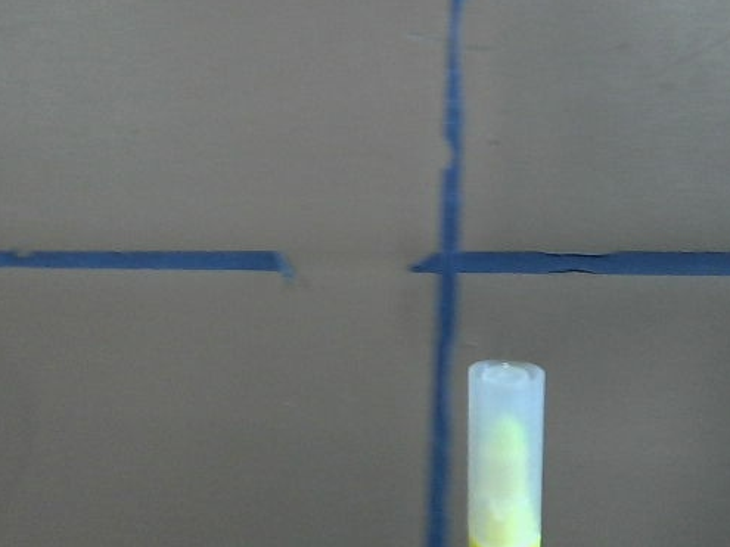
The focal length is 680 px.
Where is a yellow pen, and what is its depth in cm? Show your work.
Position in the image: (506, 391)
Endpoints: (468, 471), (540, 471)
Size in the image = 540 − 468 = 72 px
Actual size ≈ 1.4 cm
Depth = focal length × actual size ÷ size in the image = 680 × 1.4 ÷ 72 = 13.2 cm
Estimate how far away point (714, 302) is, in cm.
28.0
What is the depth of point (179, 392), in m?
0.35
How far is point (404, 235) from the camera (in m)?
0.33
